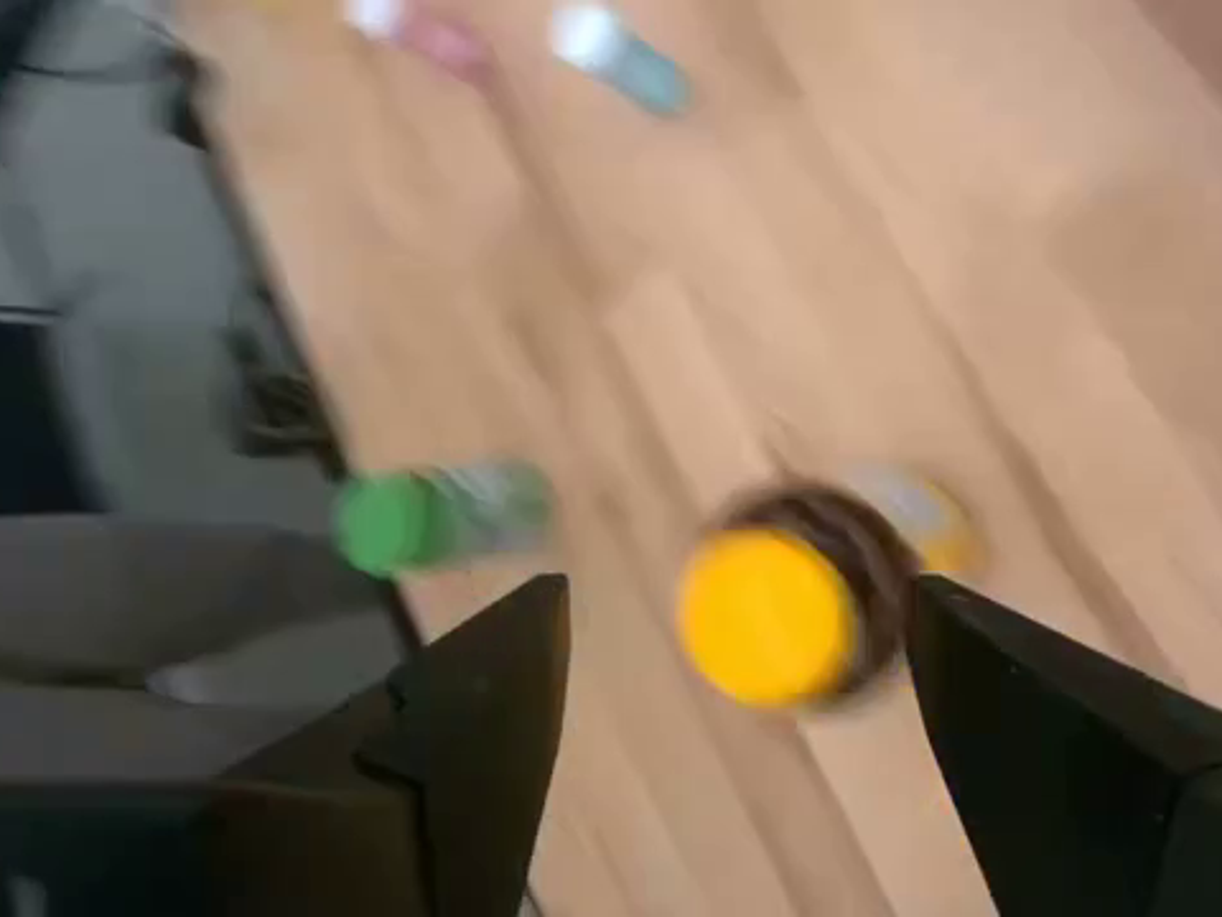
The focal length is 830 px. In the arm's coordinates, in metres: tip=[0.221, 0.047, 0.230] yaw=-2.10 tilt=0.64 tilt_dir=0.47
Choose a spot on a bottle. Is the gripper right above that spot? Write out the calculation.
Bottle: at (428, 518)
Where the gripper would land: (1028, 500)
Offset right in the picture ~ -0.228 m
Offset up in the picture ~ -0.012 m
Picture right, in the arm's axes = (cos(yaw), sin(yaw)) = (cos(-2.10), sin(-2.10)) = (-0.505, -0.863)
Picture up, in the arm's axes = (-sin(yaw), cos(yaw)) = (0.863, -0.505)
Move = offset right * picture right + offset up * picture up = -0.228 * (-0.505, -0.863) + (-0.012) * (0.863, -0.505) = (0.105, 0.203) m
New position = tip + move = (0.221, 0.047) + (0.105, 0.203) = (0.326, 0.250) m
Distance to move = sqrt(0.105**2 + 0.203**2) = 0.229 m
Lined up (within 0.02 m)? 0.229 >= 0.02, so no
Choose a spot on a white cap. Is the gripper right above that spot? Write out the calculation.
White cap: at (604, 36)
Where the gripper would land: (1028, 500)
Offset right in the picture ~ -0.147 m
Offset up in the picture ~ 0.183 m
Picture right, in the arm's axes = (cos(yaw), sin(yaw)) = (cos(-2.10), sin(-2.10)) = (-0.505, -0.863)
Picture up, in the arm's axes = (-sin(yaw), cos(yaw)) = (0.863, -0.505)
Move = offset right * picture right + offset up * picture up = -0.147 * (-0.505, -0.863) + 0.183 * (0.863, -0.505) = (0.232, 0.034) m
New position = tip + move = (0.221, 0.047) + (0.232, 0.034) = (0.453, 0.081) m
Distance to move = sqrt(0.232**2 + 0.034**2) = 0.234 m
Lined up (within 0.02 m)? 0.234 >= 0.02, so no
